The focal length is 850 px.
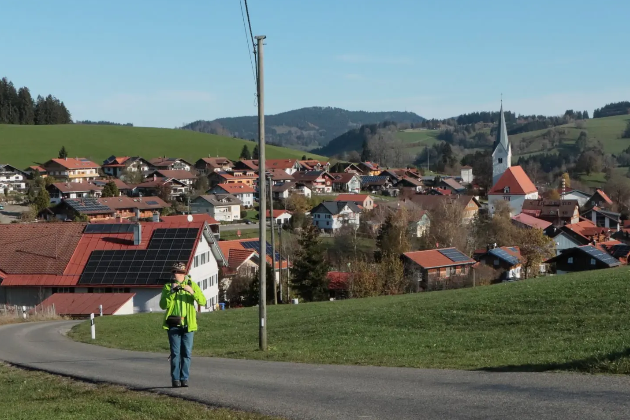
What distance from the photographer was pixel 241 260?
236ft

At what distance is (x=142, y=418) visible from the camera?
10.3 m

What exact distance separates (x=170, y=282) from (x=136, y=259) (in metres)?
40.0

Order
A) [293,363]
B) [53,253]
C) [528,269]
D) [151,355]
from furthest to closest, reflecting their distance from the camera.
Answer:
[528,269]
[53,253]
[151,355]
[293,363]

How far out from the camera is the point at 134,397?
12168 mm

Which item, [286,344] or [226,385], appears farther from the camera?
[286,344]

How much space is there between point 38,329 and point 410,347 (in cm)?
2014

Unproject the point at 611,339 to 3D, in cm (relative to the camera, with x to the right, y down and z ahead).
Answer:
(564, 247, 1629)

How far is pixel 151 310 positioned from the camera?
1955 inches

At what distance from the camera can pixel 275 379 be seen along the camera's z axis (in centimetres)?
1340

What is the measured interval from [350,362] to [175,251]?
37440 mm

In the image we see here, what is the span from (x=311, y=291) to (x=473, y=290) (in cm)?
2969

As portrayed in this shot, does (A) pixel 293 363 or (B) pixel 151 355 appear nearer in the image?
(A) pixel 293 363

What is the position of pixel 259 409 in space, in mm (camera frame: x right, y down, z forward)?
(-702, 2497, 10604)

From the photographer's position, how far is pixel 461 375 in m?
12.5

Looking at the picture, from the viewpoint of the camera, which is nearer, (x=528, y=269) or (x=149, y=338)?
(x=149, y=338)

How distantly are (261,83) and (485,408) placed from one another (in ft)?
38.0

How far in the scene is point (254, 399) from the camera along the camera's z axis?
450 inches

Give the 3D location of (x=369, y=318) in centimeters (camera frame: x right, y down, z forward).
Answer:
(170, 340, 2660)

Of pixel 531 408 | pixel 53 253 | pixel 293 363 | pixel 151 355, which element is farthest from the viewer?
pixel 53 253

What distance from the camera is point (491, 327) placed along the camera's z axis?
21616 mm

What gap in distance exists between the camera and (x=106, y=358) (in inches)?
776

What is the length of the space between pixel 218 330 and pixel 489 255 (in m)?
54.5
